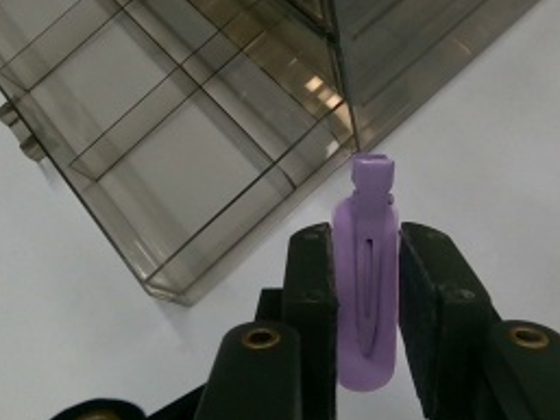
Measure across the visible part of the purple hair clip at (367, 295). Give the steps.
Real size ≈ 4.9 cm
Endpoints: (363, 155), (371, 390)
Size in pixels = √((371 − 363)² + (390 − 155)²) = 235 px
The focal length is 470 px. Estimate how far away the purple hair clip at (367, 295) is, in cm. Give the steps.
Depth = focal length × real size ÷ size in pixels = 470 × 4.9 ÷ 235 = 9.8 cm
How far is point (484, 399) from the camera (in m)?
0.076
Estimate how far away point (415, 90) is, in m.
0.185
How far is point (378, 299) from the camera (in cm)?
9.9
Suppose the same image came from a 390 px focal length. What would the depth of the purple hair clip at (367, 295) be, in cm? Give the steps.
Depth = focal length × real size ÷ size in pixels = 390 × 4.9 ÷ 235 = 8.1 cm
